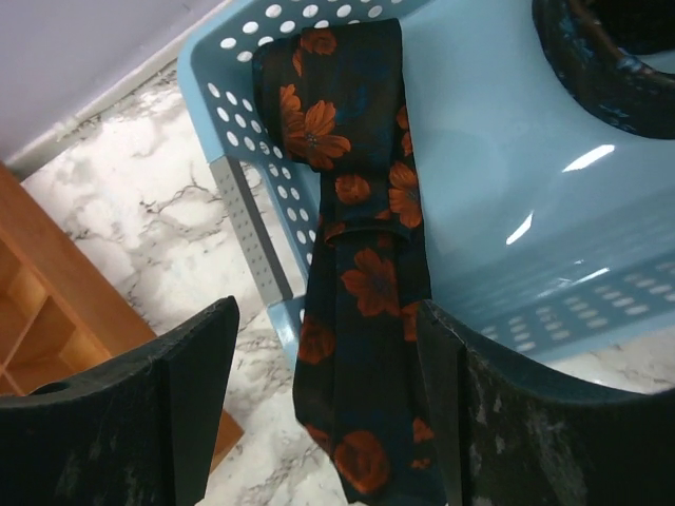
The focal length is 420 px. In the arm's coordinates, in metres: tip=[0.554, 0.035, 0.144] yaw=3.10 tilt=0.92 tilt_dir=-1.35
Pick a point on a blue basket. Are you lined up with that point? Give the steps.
Blue basket: at (550, 205)
Spot straight below the gripper: (371, 295)
Error right in the picture ≈ 0.090 m
Error up in the picture ≈ 0.048 m
Picture right, in the arm's axes = (cos(yaw), sin(yaw)) = (cos(3.10), sin(3.10)) = (-0.999, 0.042)
Picture up, in the arm's axes = (-sin(yaw), cos(yaw)) = (-0.042, -0.999)
Move = error right × picture right + error up × picture up = 0.090 × (-0.999, 0.042) + 0.048 × (-0.042, -0.999) = (-0.092, -0.044) m
Target = tip + move = (0.554, 0.035) + (-0.092, -0.044) = (0.462, -0.009) m
Length of the move = √((-0.092)² + (-0.044)²) = 0.102 m
Lined up (within 0.02 m)? 0.102 ≥ 0.02, so no
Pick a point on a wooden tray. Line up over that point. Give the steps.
Wooden tray: at (57, 310)
Spot straight below the gripper: (371, 295)
Error right in the picture ≈ -0.262 m
Error up in the picture ≈ -0.018 m
Picture right, in the arm's axes = (cos(yaw), sin(yaw)) = (cos(3.10), sin(3.10)) = (-0.999, 0.042)
Picture up, in the arm's axes = (-sin(yaw), cos(yaw)) = (-0.042, -0.999)
Move = error right × picture right + error up × picture up = -0.262 × (-0.999, 0.042) + (-0.018) × (-0.042, -0.999) = (0.262, 0.007) m
Target = tip + move = (0.554, 0.035) + (0.262, 0.007) = (0.816, 0.042) m
Length of the move = √(0.262² + 0.007²) = 0.262 m
Lined up already (within 0.02 m)? 0.262 ≥ 0.02, so no
